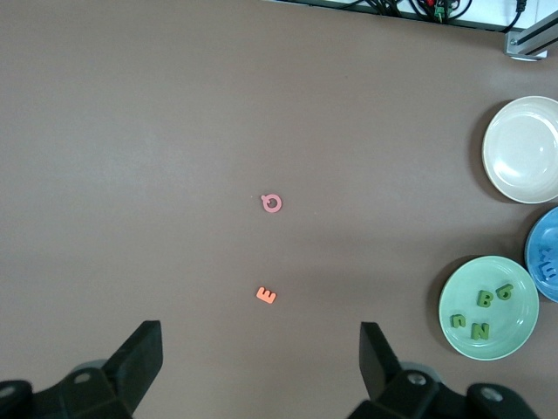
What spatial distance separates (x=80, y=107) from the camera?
57.6 centimetres

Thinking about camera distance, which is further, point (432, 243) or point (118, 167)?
point (432, 243)

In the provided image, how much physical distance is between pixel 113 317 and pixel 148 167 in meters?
0.27

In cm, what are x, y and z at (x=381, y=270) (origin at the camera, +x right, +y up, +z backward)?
(18.7, -10.7, -63.5)

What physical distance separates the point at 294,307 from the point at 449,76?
0.52 meters

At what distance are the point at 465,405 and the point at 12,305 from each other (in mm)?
718

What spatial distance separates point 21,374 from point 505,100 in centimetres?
101.4

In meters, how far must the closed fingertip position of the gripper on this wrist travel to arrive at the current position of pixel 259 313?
0.47

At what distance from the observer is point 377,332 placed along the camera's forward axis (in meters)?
0.14

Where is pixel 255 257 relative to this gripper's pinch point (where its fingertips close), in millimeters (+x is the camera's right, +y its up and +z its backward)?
(-37, -19, -450)

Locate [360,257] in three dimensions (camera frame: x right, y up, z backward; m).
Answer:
(0.147, -0.082, -0.630)

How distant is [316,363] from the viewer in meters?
0.63

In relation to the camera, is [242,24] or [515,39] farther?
[515,39]

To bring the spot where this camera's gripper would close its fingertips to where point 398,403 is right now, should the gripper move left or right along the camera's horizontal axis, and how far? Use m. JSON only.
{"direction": "right", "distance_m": 0.042}

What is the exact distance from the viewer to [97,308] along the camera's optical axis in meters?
0.59

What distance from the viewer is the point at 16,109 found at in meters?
0.57

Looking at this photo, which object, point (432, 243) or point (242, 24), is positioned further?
point (432, 243)

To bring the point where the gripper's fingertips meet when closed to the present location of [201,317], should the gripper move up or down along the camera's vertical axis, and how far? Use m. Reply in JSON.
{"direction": "down", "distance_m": 0.126}

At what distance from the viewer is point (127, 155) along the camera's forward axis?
1.924ft

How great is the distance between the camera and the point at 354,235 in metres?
0.63

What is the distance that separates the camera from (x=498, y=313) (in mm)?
654

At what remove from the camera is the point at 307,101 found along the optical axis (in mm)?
609

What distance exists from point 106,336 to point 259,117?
0.47 metres

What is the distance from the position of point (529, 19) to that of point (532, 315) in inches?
22.35

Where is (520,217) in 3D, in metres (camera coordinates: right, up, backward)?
(0.467, -0.009, -0.654)
